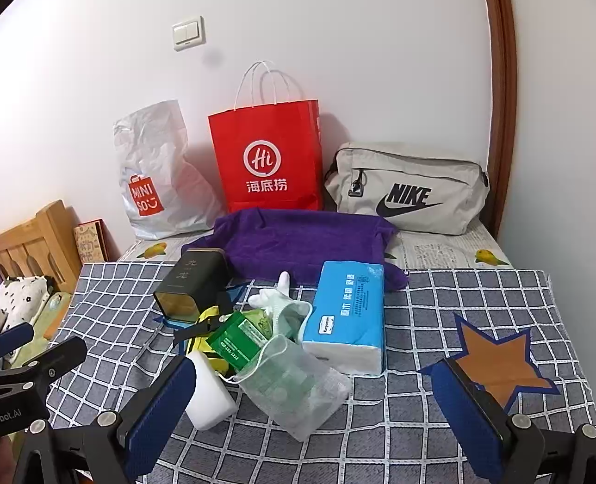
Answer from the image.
When pixel (x=214, y=388) and pixel (x=130, y=270) are compared by distance to the camera, the closer is pixel (x=214, y=388).
Of pixel (x=144, y=262) and pixel (x=152, y=394), the lower depth value goes to pixel (x=152, y=394).
Seen from the camera, pixel (x=453, y=164) lies at a depth of 55 centimetres.
Looking through the camera, pixel (x=372, y=276) is about 37 centimetres away.
Pixel (x=381, y=289) sits 36 centimetres from the camera.
